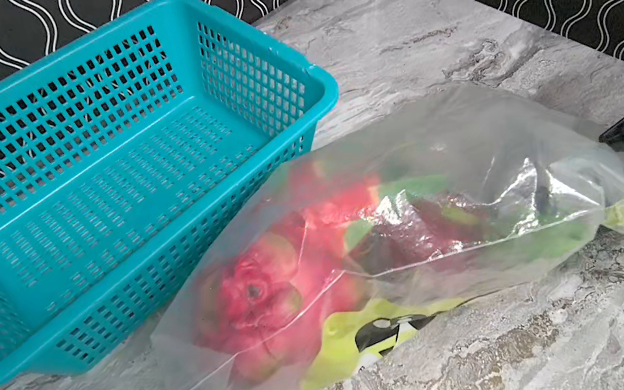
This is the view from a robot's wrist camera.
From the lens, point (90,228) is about 18.7 inches away.
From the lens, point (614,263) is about 15.2 inches away.
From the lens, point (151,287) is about 14.6 inches away.
